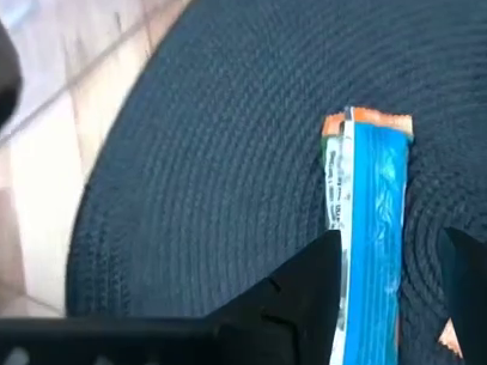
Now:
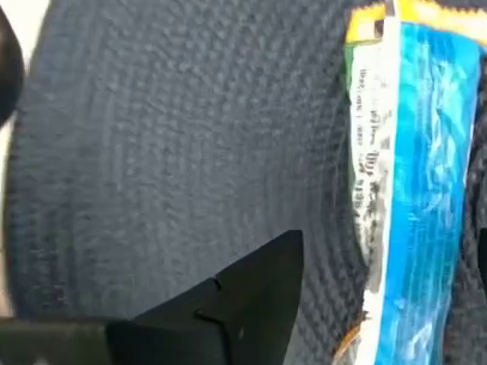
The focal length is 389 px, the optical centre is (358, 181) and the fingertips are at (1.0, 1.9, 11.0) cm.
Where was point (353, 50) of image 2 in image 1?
[326, 141]
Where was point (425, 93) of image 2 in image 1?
[371, 165]
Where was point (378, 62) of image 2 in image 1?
[341, 146]
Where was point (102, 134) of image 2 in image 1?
[144, 204]
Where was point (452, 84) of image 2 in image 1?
[388, 159]
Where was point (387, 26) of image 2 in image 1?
[346, 125]
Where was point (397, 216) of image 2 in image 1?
[355, 244]
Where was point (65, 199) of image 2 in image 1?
[113, 252]
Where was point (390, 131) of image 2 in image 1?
[349, 188]
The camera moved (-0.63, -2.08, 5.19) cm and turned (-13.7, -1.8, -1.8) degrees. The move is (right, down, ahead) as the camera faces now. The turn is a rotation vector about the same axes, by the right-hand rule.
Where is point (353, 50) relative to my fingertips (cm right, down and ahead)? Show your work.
In image 1: (326, 141)
Lens distortion: small
Corrected for the turn = (326, 141) rotated by (13.7, 1.8, 1.8) degrees = (340, 42)
Shift in x = 340 - 353 = -13 px
Pixels from centre = 340 - 358 = -18 px
Depth = (focal length · move right - pixels from centre · move ahead) / shift = (389 · (-0.63) - (-18) · 5.19) / (-13) = (-245.07 - (-93.42)) / (-13) = -151.65 / (-13) = 11.7 cm
Right of the camera = (x - centre x) · depth / focal length = (353 - 358) · 11.7 / 389 = -0.2 cm
Down from the camera = (y - centre y) · depth / focal length = (50 - 181) · 11.7 / 389 = -3.9 cm
From the fingertips = (right, down, depth) - fingertips = (-0.2, -3.9, 11.7) - (1.0, 1.9, 11.0) = (-1.2, -5.8, 0.7) cm
Between the fingers? no
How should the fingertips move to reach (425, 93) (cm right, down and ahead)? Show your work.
In image 1: (371, 165)
Lens distortion: small
Corrected for the turn = (371, 165) rotated by (13.7, 1.8, 1.8) degrees = (386, 70)
Shift in x = 386 - 425 = -39 px
Pixels from centre = 386 - 358 = 28 px
Depth = (focal length · move right - pixels from centre · move ahead) / shift = (389 · (-0.63) - 28 · 5.19) / (-39) = (-245.07 - 145.32) / (-39) = -390.39 / (-39) = 10.0 cm
Right of the camera = (x - centre x) · depth / focal length = (425 - 358) · 10.0 / 389 = 1.7 cm
Down from the camera = (y - centre y) · depth / focal length = (93 - 181) · 10.0 / 389 = -2.3 cm
From the fingertips = (right, down, depth) - fingertips = (1.7, -2.3, 10.0) - (1.0, 1.9, 11.0) = (0.7, -4.2, -1.0) cm
Between the fingers? no
